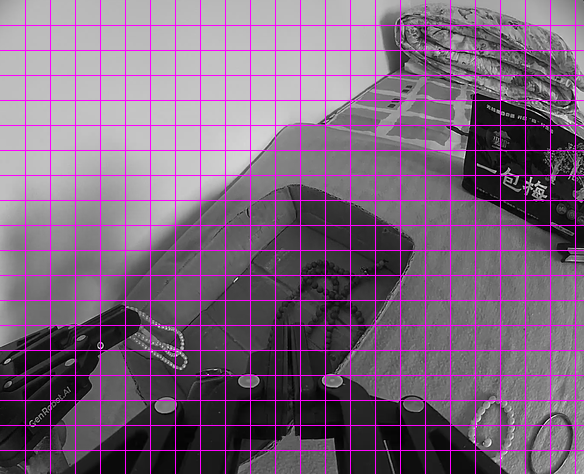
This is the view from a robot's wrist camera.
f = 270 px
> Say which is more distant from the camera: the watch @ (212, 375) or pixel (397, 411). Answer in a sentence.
As for the watch @ (212, 375) and pixel (397, 411), the farther away is the watch @ (212, 375).
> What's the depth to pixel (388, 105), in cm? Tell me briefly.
From the lens, pixel (388, 105) is about 60.0 cm away.
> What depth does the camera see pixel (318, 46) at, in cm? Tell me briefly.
Pixel (318, 46) has a depth from the camera of 50.5 cm.
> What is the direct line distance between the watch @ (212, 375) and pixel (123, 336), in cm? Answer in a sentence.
The 3D distance between the watch @ (212, 375) and pixel (123, 336) comes to 9.4 cm.
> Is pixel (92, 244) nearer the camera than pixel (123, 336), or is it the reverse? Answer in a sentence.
Of pixel (92, 244) and pixel (123, 336), the camera is closer to pixel (123, 336).
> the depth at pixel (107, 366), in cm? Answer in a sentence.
From the viewpoint of this photo, pixel (107, 366) is 25.8 cm away.
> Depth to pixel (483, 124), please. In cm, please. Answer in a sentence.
The distance from the camera to pixel (483, 124) comes out to 24.9 cm.
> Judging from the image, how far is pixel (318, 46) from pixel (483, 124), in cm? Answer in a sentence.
A straight line from pixel (318, 46) to pixel (483, 124) would be 43.4 cm long.
